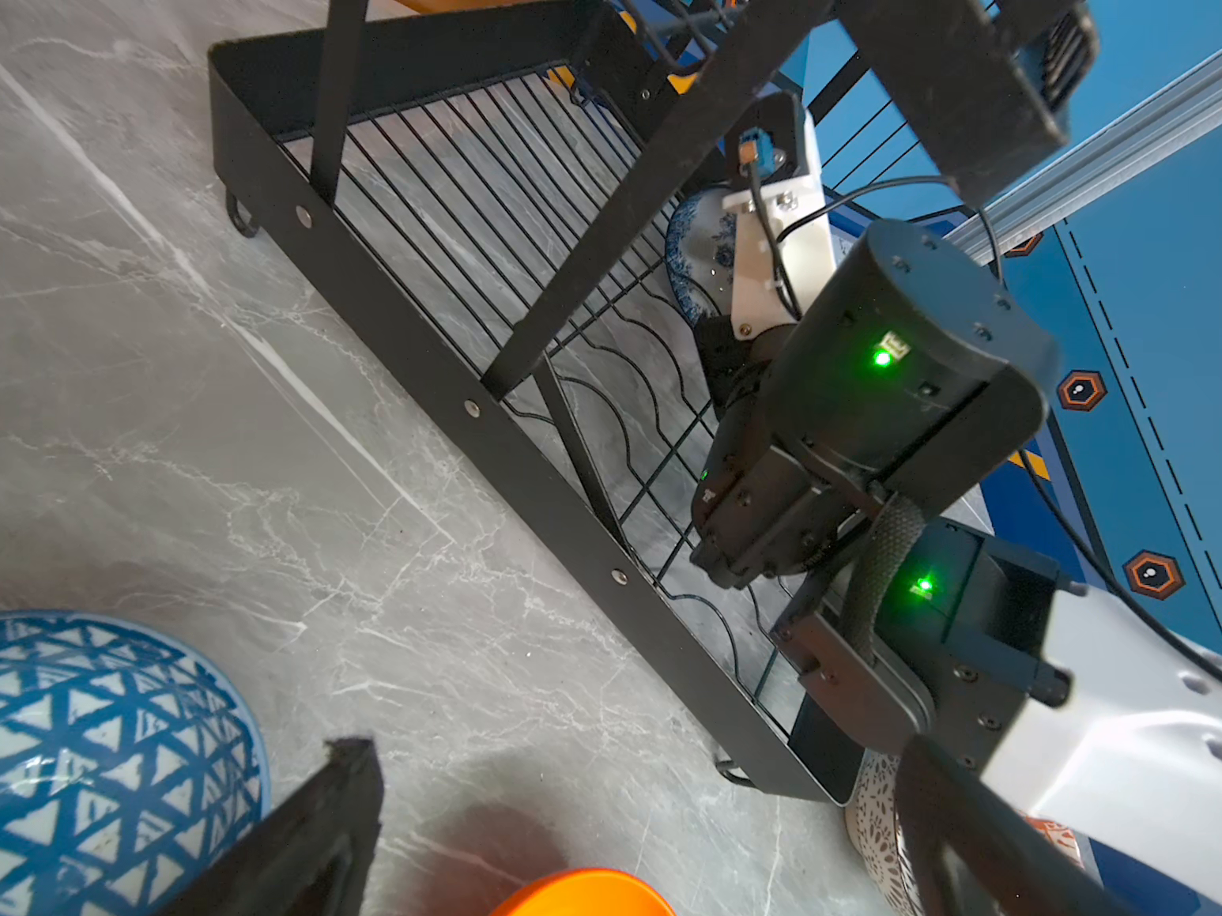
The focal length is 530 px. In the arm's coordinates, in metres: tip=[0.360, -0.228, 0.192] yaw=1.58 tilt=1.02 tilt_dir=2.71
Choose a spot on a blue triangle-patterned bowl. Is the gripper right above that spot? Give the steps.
Blue triangle-patterned bowl: pixel (52, 763)
Going straight down, the gripper lands at: (401, 743)
Error right in the image ≈ -0.104 m
Error up in the image ≈ -0.003 m
Image right, in the arm's axes = (cos(yaw), sin(yaw)) = (cos(1.58), sin(1.58)) = (-0.009, 1.000)
Image up, in the arm's axes = (-sin(yaw), cos(yaw)) = (-1.000, -0.009)
Move = error right × image right + error up × image up = -0.104 × (-0.009, 1.000) + (-0.003) × (-1.000, -0.009) = (0.004, -0.104) m
Goal = tip + move = (0.360, -0.228) + (0.004, -0.104) = (0.364, -0.332) m
Distance to move = √(0.004² + (-0.104)²) = 0.104 m
Lined up (within 0.02 m)? 0.104 ≥ 0.02, so no
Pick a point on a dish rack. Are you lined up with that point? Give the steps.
Dish rack: pixel (388, 317)
Going straight down, the gripper lands at: (401, 743)
Error right in the image ≈ -0.043 m
Error up in the image ≈ 0.160 m
Image right, in the arm's axes = (cos(yaw), sin(yaw)) = (cos(1.58), sin(1.58)) = (-0.009, 1.000)
Image up, in the arm's axes = (-sin(yaw), cos(yaw)) = (-1.000, -0.009)
Move = error right × image right + error up × image up = -0.043 × (-0.009, 1.000) + 0.160 × (-1.000, -0.009) = (-0.160, -0.044) m
Goal = tip + move = (0.360, -0.228) + (-0.160, -0.044) = (0.200, -0.272) m
Distance to move = √((-0.160)² + (-0.044)²) = 0.166 m
Lined up (within 0.02 m)? 0.166 ≥ 0.02, so no
